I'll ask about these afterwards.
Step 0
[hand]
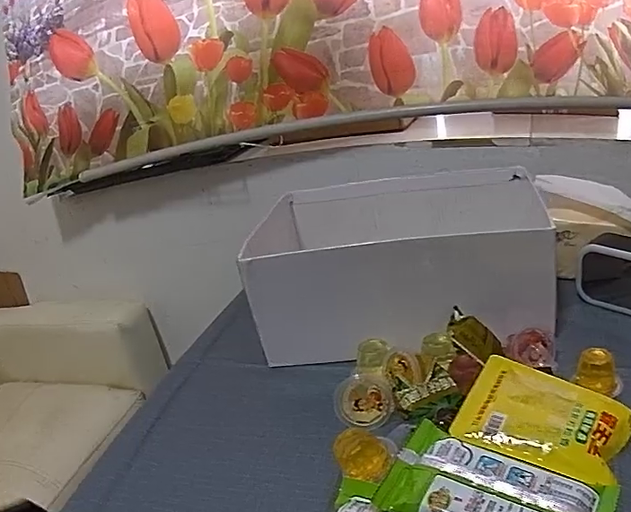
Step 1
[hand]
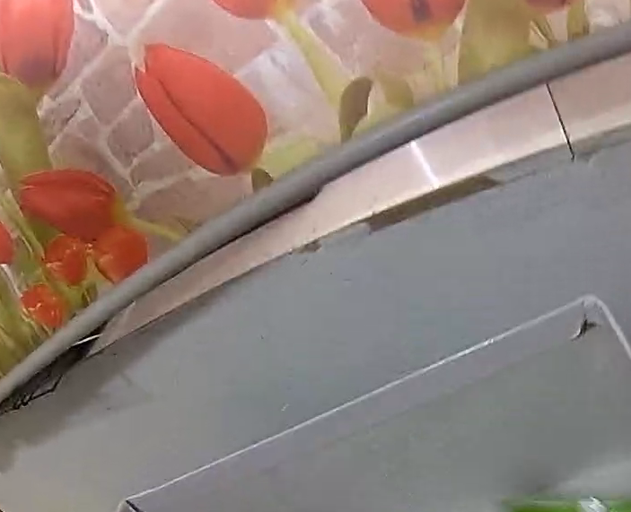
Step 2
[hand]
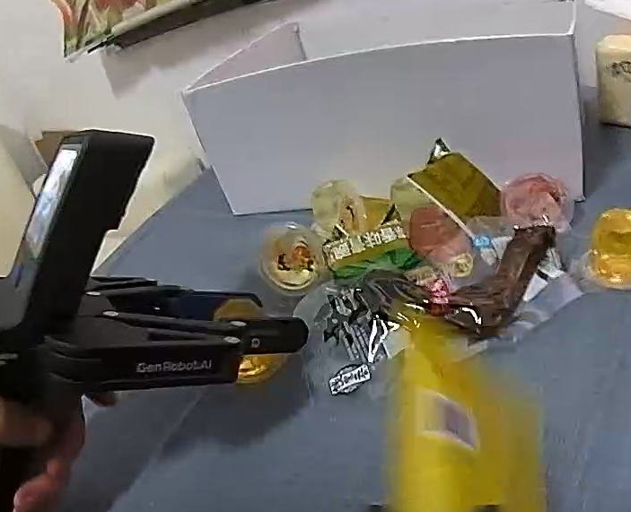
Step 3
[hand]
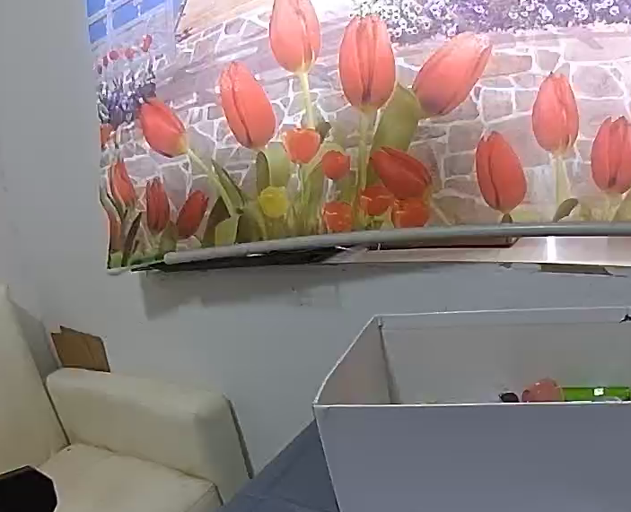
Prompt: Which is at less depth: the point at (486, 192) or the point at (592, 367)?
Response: The point at (592, 367) is nearer the lens.

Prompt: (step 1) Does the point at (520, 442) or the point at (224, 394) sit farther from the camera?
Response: The point at (224, 394) is deeper.

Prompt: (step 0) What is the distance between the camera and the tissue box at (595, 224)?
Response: The depth is 54.0 cm.

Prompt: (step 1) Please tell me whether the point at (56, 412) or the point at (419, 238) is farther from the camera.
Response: The point at (56, 412).

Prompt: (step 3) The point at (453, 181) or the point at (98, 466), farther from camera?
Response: The point at (98, 466) is deeper.

